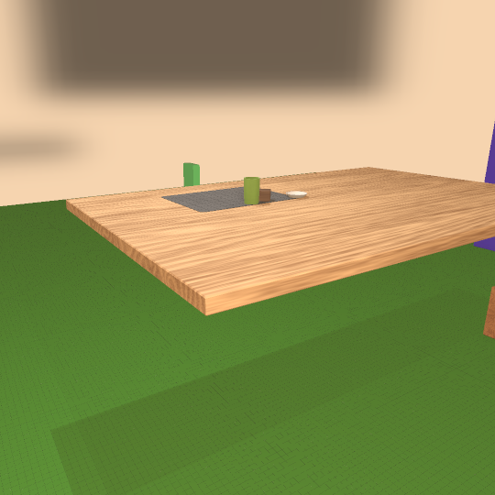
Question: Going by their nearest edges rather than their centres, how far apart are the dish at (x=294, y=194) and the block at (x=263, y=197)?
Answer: 5.5cm

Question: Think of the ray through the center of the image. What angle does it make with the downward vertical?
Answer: 72 degrees

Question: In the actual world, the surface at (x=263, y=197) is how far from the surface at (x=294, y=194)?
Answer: 12.4cm

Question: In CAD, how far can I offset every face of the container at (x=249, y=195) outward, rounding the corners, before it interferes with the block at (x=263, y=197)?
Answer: 1.0cm

